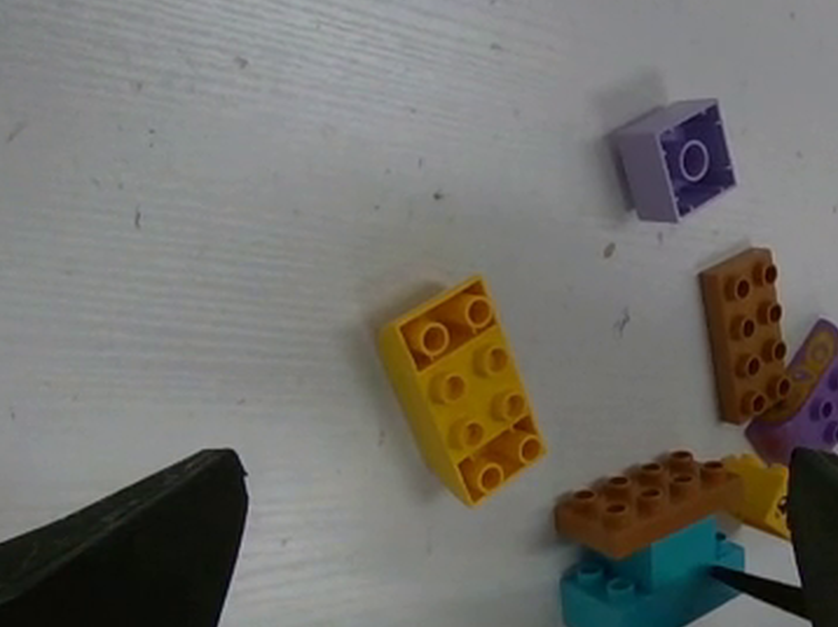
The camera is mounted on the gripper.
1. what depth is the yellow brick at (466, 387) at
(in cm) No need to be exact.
26 cm
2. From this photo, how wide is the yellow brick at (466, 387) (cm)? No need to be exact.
4 cm
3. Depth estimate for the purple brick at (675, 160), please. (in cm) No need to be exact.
30 cm
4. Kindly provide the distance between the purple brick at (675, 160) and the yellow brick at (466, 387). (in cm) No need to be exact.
10 cm
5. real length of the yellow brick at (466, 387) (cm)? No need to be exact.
6 cm
